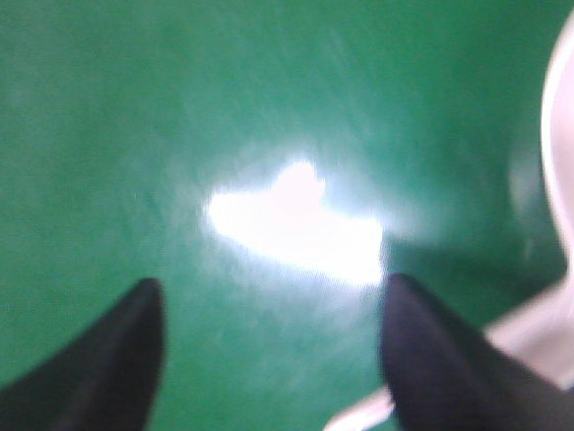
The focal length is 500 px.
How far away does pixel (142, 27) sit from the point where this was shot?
13.8 in
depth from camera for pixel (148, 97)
13.7 in
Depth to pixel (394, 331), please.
3.6 in
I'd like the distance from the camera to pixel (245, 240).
12.6 in
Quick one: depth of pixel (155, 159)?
13.5 in
